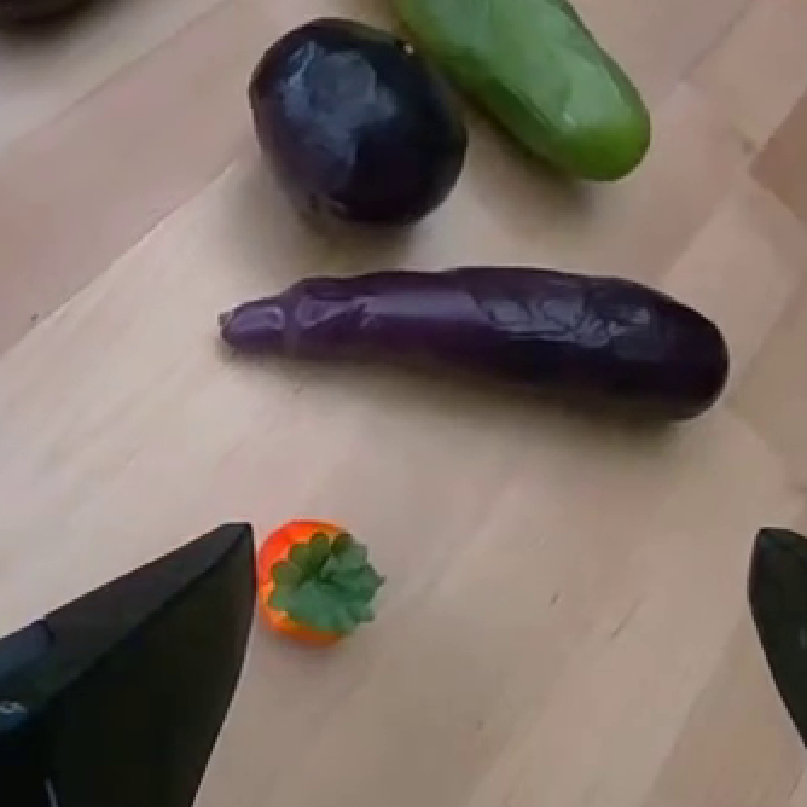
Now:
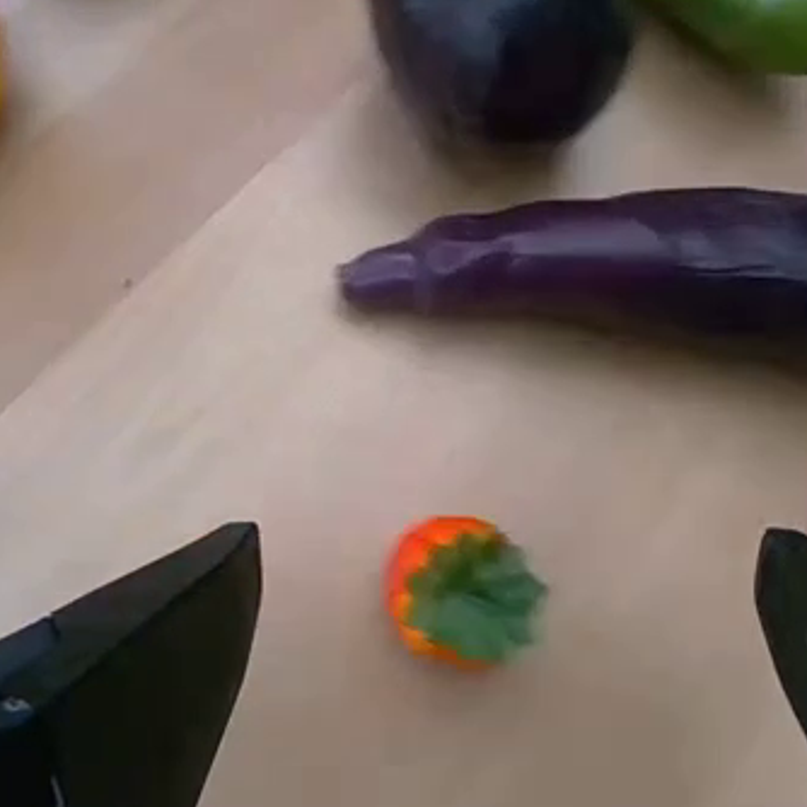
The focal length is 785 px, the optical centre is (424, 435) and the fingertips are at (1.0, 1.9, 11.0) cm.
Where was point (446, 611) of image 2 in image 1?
[302, 596]
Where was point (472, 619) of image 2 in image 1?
[323, 603]
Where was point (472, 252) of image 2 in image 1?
[331, 309]
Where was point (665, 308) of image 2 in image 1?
[482, 360]
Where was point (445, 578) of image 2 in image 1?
[303, 570]
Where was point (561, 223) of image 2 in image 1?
[404, 291]
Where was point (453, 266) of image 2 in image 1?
[315, 320]
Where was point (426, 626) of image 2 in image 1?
[286, 608]
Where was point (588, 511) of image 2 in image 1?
[419, 518]
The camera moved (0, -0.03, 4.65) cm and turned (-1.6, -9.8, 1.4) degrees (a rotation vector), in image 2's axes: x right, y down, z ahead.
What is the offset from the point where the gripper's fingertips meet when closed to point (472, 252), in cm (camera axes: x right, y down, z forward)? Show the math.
In image 1: (331, 309)
Lens distortion: small
Without the rotation = (331, 309) rotated by (1.6, 9.8, -1.4) degrees = (462, 288)
Disparity in y = 288 − 252 = 36 px
Pixels from centre = 288 − 435 = -147 px
Depth = (focal length × move down − pixels from centre × move ahead) ÷ disparity = (785 × (-0.03) − (-147) × 4.65) ÷ 36 = (-23.55 − (-683.55)) ÷ 36 = 660 ÷ 36 = 18.3 cm
Right of the camera = (x − centre x) × depth ÷ focal length = (472 − 424) × 18.3 ÷ 785 = 1.1 cm
Down from the camera = (y − centre y) × depth ÷ focal length = (252 − 435) × 18.3 ÷ 785 = -4.3 cm
Offset = (right, down, depth) − fingertips = (1.1, -4.3, 18.3) − (1.0, 1.9, 11.0) = (0.1, -6.2, 7.3) cm
If I closed now, would that point be between the fingertips? no
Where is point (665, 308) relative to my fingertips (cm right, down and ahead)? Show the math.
In image 1: (482, 360)
Lens distortion: small
Without the rotation = (482, 360) rotated by (1.6, 9.8, -1.4) degrees = (618, 332)
Disparity in x = 618 − 665 = -47 px
Pixels from centre = 618 − 424 = 194 px
Depth = (focal length × move right − pixels from centre × move ahead) ÷ disparity = (785 × 0 − 194 × 4.65) ÷ (-47) = (0 − 902.1) ÷ (-47) = -902.1 ÷ (-47) = 19.2 cm
Right of the camera = (x − centre x) × depth ÷ focal length = (665 − 424) × 19.2 ÷ 785 = 5.9 cm
Down from the camera = (y − centre y) × depth ÷ focal length = (308 − 435) × 19.2 ÷ 785 = -3.1 cm
Offset = (right, down, depth) − fingertips = (5.9, -3.1, 19.2) − (1.0, 1.9, 11.0) = (4.9, -5.0, 8.2) cm
If I closed now, would that point be between the fingertips? no
